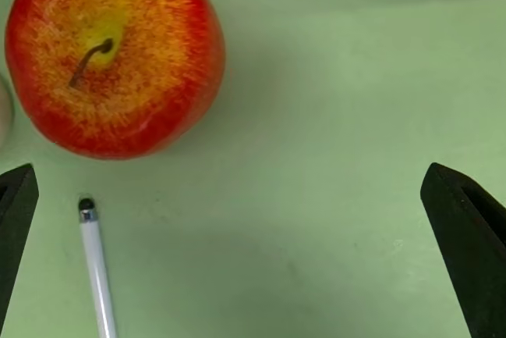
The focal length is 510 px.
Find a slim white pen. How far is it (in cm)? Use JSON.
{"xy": [88, 209], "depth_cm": 24.0}
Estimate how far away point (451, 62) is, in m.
0.201
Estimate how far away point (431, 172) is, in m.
0.110
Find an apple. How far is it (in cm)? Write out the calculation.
Location: (115, 44)
Edges: (10, 72), (218, 20)
Apparent size = √((218 - 10)² + (72 - 20)²) = 214 px
Physical size ≈ 7.0 cm
Distance from the camera = focal length · physical size / apparent size = 510 · 7.0 / 214 = 16.7 cm
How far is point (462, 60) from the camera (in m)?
0.200
